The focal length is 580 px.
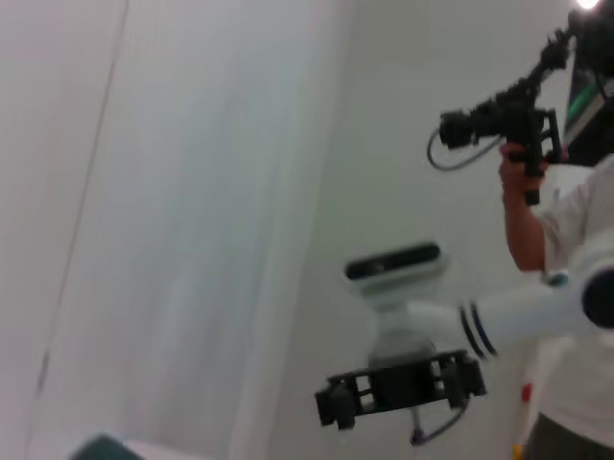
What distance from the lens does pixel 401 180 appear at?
167.3 centimetres

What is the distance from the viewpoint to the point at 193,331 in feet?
3.321

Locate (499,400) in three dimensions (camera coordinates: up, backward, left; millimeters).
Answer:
(-461, -1622, -546)

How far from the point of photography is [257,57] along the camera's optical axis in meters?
1.068

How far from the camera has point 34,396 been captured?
0.647 metres

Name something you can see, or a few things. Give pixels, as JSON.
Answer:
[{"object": "person", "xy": [566, 241]}]

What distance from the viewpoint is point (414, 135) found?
5.498ft

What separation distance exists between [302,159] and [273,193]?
204 mm

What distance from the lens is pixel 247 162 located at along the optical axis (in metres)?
1.113

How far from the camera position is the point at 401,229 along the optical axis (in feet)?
5.460

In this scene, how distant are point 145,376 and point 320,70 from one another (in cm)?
90.7

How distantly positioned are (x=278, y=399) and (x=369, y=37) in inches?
42.41

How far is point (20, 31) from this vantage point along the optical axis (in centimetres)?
53.8

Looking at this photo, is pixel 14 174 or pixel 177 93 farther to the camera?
pixel 177 93

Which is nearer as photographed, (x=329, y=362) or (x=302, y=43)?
(x=302, y=43)

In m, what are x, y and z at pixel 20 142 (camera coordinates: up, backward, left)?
(0.086, -0.560, 0.266)

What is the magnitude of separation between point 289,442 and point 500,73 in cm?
120.2

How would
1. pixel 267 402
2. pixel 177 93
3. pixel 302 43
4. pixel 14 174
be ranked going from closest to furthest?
pixel 14 174
pixel 177 93
pixel 302 43
pixel 267 402
